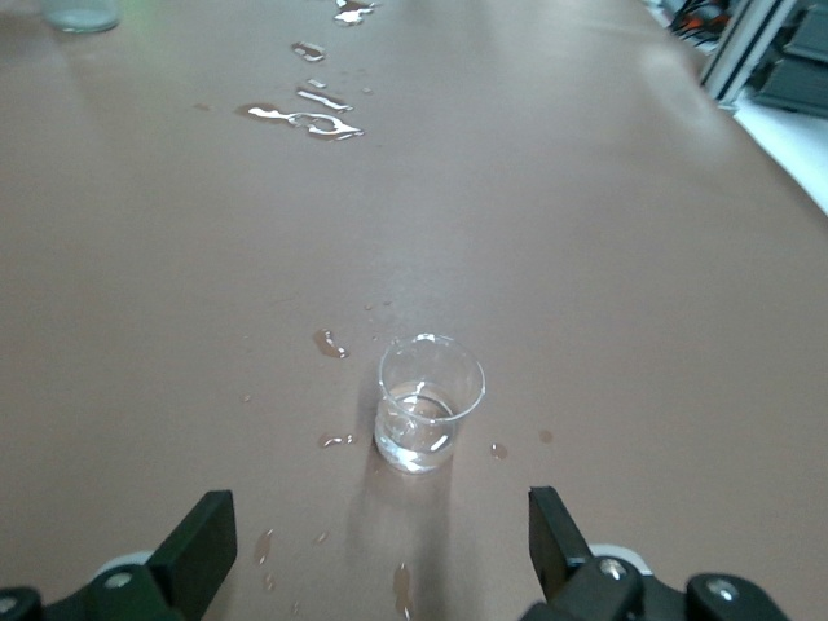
1. How do I reposition the tool tip sideways and up or down so it's aimed at the cup at <432, 382>? (Unit: cm) Use signs: + is right and down.
+2.2, -0.2
